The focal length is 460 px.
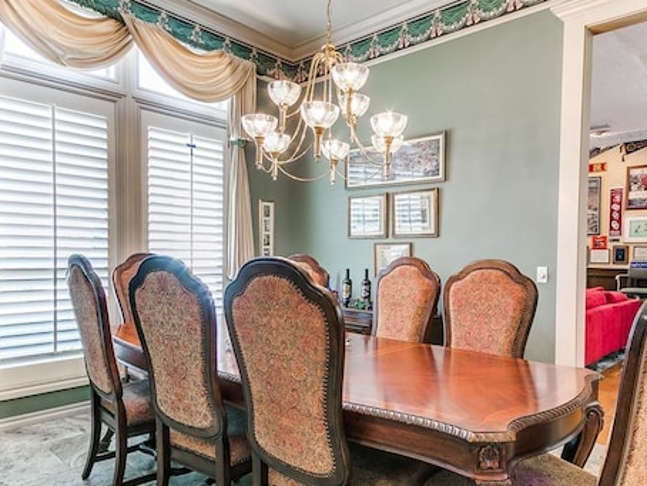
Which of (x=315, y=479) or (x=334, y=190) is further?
(x=334, y=190)

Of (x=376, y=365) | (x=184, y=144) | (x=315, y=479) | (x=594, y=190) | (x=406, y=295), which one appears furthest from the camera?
(x=594, y=190)

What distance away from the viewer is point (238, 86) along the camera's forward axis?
433 cm

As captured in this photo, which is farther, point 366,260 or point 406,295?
point 366,260

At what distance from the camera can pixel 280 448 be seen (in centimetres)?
151

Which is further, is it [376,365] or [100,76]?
[100,76]

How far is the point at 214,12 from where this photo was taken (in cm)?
420

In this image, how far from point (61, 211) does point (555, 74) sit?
3621 mm

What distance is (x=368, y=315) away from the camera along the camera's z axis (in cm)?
378

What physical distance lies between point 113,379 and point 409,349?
1400 millimetres

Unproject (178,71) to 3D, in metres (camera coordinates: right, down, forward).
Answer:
(-1.17, -1.38, 3.88)

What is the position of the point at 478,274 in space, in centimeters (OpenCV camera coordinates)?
(84, 17, 249)

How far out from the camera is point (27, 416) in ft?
10.8

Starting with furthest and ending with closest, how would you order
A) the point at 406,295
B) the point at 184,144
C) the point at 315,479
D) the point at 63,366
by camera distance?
the point at 184,144, the point at 63,366, the point at 406,295, the point at 315,479

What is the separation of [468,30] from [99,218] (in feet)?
10.5

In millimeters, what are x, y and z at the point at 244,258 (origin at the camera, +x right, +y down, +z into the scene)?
(-741, 154, 4402)

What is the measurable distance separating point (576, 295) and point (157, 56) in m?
3.58

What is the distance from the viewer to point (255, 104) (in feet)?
15.1

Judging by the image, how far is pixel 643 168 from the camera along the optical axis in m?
7.44

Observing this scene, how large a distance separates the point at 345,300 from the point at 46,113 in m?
2.75

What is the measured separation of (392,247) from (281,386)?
9.21 ft

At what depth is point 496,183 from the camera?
350cm

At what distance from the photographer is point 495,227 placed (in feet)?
11.5
